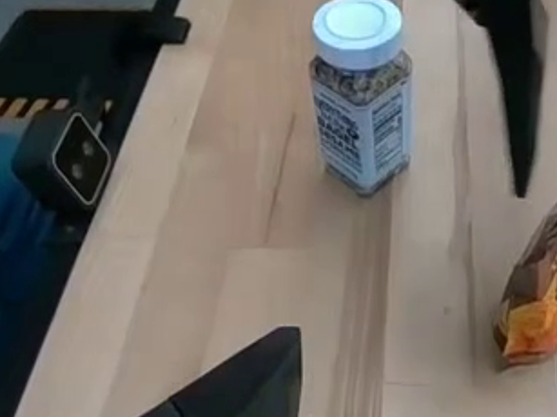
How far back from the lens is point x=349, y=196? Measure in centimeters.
36.2
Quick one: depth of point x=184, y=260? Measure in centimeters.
35.3
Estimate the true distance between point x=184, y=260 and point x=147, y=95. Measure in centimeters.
15.1
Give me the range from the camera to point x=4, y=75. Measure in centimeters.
192.4
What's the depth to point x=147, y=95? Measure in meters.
0.447
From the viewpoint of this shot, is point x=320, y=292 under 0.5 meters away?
yes
